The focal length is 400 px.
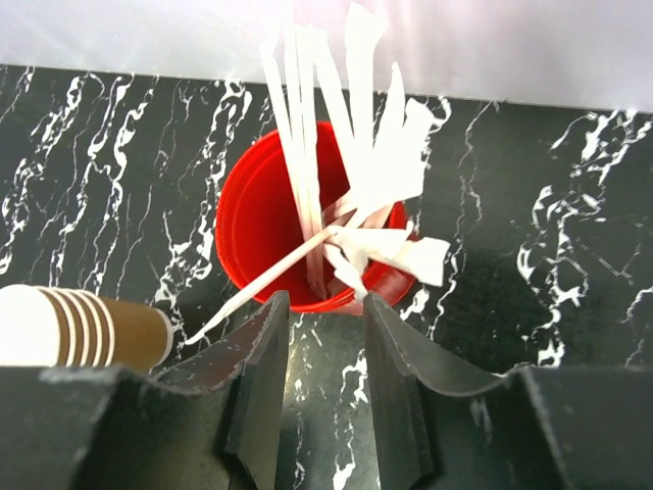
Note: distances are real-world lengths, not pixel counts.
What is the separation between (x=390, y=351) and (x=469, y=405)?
46 mm

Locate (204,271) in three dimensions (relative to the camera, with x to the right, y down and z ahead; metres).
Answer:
(-0.128, 0.022, 0.406)

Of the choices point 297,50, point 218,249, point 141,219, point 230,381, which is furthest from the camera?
point 141,219

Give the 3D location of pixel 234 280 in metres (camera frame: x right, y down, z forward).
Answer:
(-0.055, 0.018, 0.228)

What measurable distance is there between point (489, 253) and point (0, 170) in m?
0.61

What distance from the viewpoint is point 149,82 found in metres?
0.47

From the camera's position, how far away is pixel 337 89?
18.7 cm

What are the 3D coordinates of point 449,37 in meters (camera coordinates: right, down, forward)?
(0.085, -0.152, 0.284)

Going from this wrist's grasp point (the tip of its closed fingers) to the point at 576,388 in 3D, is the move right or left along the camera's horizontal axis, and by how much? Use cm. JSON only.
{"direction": "right", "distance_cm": 2.3}

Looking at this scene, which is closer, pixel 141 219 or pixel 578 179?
pixel 578 179

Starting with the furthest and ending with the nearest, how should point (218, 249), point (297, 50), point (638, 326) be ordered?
point (638, 326), point (218, 249), point (297, 50)

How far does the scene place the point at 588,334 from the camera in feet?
0.98

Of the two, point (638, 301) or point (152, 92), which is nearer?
point (638, 301)

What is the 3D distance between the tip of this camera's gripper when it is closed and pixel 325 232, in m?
0.12

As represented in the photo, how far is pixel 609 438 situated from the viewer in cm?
3.1

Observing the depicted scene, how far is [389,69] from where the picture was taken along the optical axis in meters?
0.34

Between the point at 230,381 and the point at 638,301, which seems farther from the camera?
the point at 638,301

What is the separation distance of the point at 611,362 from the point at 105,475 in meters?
0.35

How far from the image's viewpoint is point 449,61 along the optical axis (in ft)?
1.02

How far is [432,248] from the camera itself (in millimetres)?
138

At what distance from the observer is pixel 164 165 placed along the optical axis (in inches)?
17.47

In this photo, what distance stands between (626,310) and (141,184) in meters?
0.48

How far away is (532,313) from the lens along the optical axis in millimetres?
313

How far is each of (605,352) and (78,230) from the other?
0.54 meters

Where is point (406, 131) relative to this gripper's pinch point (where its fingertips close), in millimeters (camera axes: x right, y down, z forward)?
(32, -67, 11)

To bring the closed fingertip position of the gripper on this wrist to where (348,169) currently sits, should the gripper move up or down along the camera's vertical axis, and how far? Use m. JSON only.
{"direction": "up", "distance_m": 0.064}

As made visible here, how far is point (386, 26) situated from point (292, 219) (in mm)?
157
